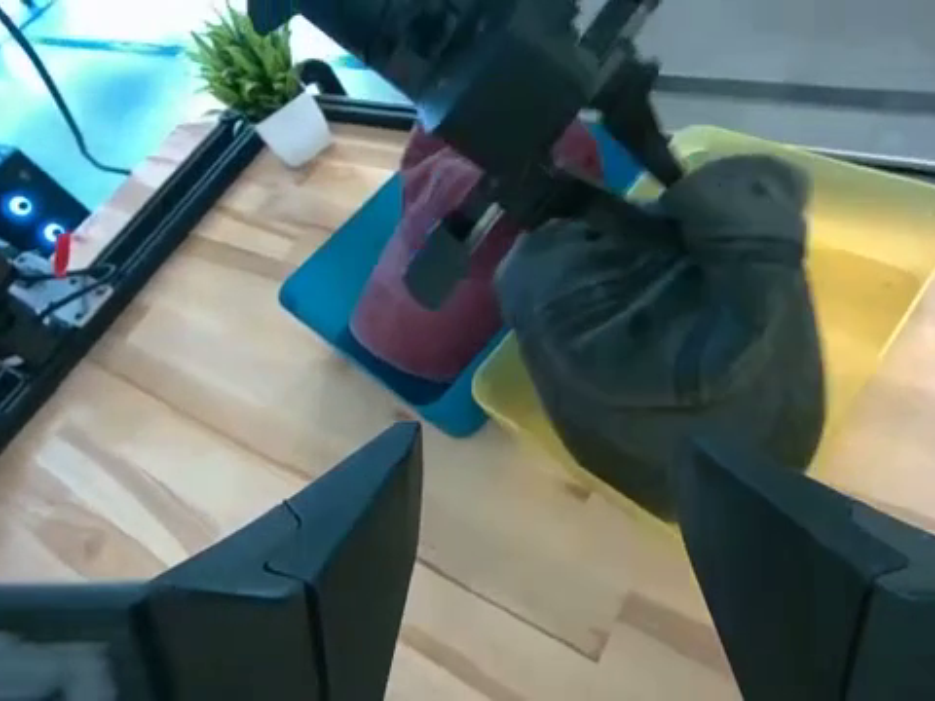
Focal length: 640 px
Please report the distance between the fingertips and the dark grey hat seen at <698, 322>. Answer in a sentence.
The dark grey hat seen at <698, 322> is 17.4 centimeters away.
Give the straight-line distance between the maroon hat seen at <429, 339> and the tool tip. Tell me briefly.
Close to 33.9 centimeters.
how far ahead along the gripper direction is the yellow bin seen at <897, 230>
Tell me briefly.
30.6 centimeters along the approach axis.
How big is the sideways gap from the hand to the yellow bin seen at <897, 230>, and which way? Tell me briefly.
Just about 24.0 centimeters to the right.
